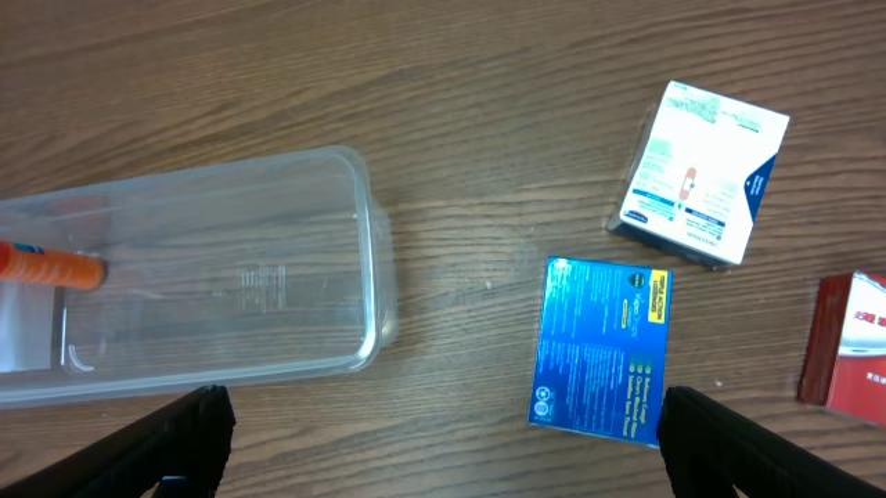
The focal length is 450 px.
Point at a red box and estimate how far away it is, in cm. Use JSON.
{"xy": [845, 368], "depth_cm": 26.9}
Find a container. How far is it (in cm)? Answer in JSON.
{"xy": [244, 298], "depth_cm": 36.7}
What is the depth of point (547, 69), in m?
0.363
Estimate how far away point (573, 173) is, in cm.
34.5
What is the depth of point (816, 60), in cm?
33.3
